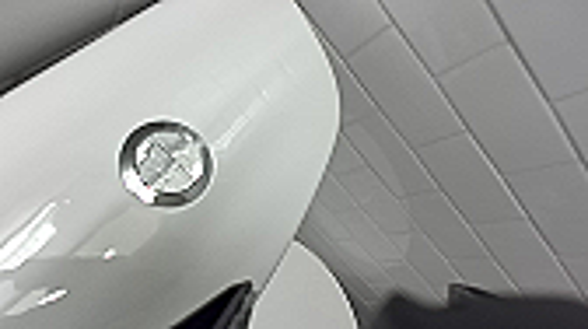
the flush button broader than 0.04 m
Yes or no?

yes

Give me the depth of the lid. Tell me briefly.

About 0.700 m.

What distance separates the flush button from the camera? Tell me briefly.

Depth: 0.205 m.

